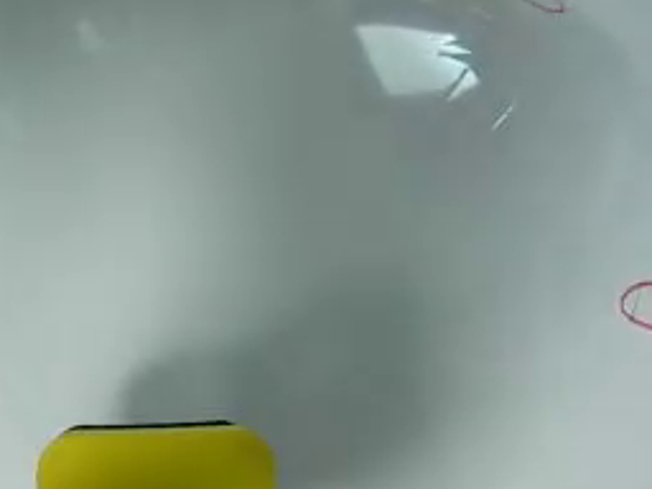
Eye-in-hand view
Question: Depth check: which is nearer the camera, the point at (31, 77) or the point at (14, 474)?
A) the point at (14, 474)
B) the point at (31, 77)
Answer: A

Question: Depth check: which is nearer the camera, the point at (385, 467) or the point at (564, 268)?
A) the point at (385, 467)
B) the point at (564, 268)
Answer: A

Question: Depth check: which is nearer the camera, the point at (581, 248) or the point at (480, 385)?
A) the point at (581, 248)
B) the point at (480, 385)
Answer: B

